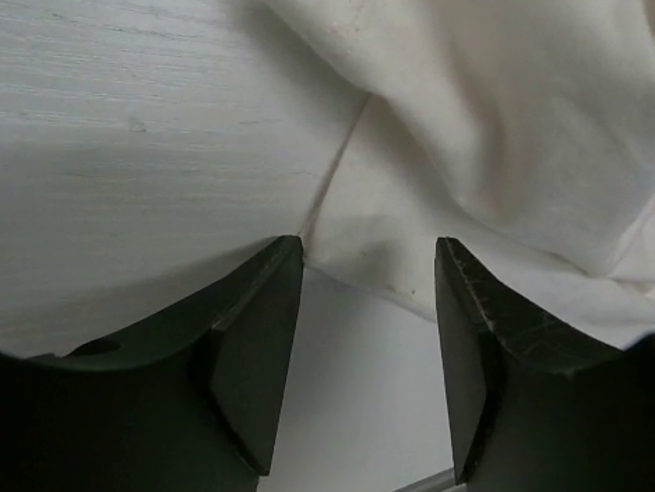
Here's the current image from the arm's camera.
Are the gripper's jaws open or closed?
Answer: They are open.
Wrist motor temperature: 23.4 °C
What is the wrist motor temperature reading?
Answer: The wrist motor temperature is 23.4 °C.
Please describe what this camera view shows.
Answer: Two dark gripper fingers come in from the bottom corners over a pale surface with a faint wood-like grain. A piece of off-white cloth lies on the right side, with a fold bunched up towards the top and a corner lying near the fingers. The lighting is dim and soft.
Does the TCP fall short of the point seen at (563, 70) after 0.042 m along its heading?
Answer: nope
The point seen at (563, 70) - right of the hand or not?
Answer: yep
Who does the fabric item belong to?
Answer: Can't tell from the photo.
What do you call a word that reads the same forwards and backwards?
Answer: It is called a palindrome.
